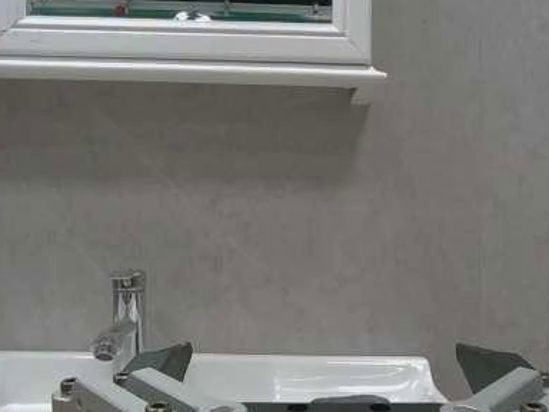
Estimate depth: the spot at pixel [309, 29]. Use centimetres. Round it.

69 centimetres

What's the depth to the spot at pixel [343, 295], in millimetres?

782 millimetres

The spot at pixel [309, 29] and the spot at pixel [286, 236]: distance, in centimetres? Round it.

28 centimetres

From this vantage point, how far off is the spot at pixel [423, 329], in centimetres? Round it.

78 centimetres

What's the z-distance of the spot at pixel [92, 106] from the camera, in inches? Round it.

31 inches

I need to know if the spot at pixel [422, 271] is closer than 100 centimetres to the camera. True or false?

True

